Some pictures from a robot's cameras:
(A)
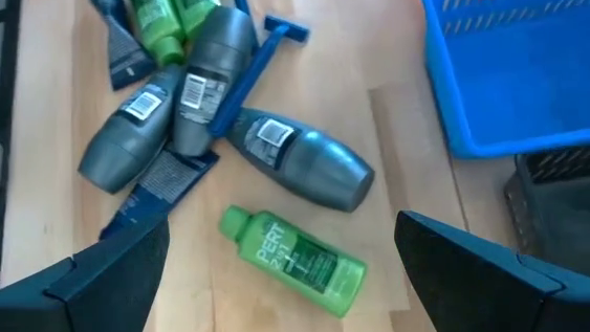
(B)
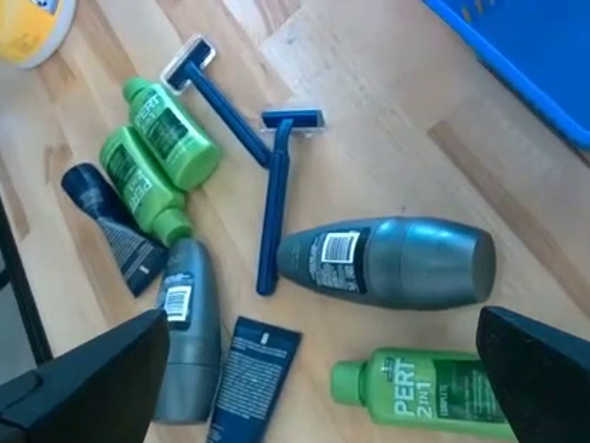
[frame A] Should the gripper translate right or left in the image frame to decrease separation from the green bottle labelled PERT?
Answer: Left.
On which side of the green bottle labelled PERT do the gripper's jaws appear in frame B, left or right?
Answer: Right.
